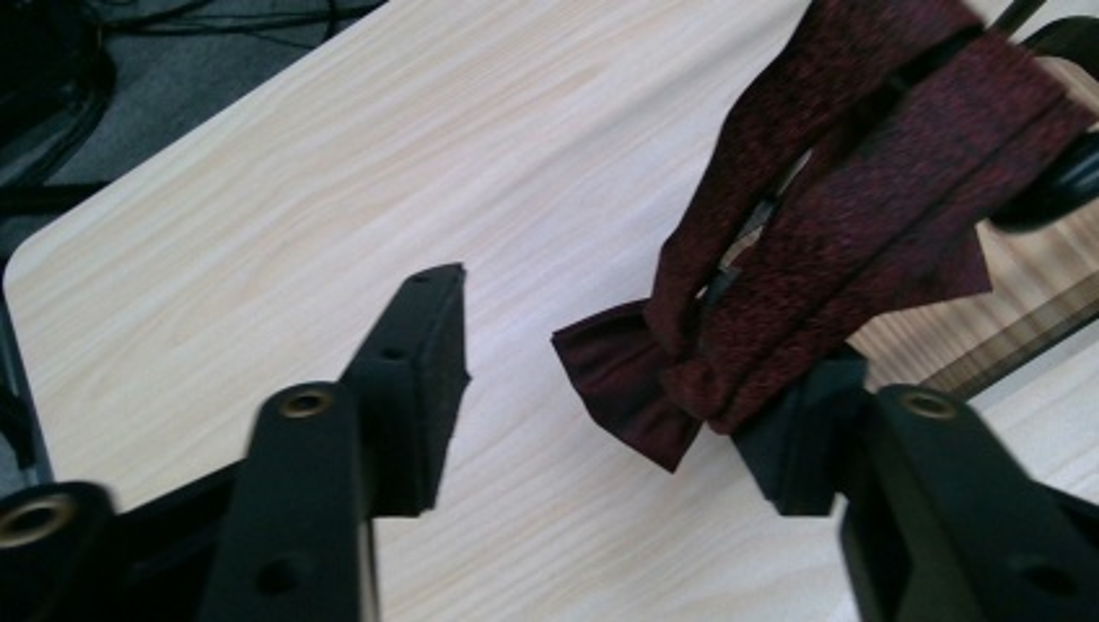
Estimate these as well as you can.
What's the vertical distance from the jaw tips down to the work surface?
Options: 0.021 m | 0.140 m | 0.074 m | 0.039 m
0.140 m
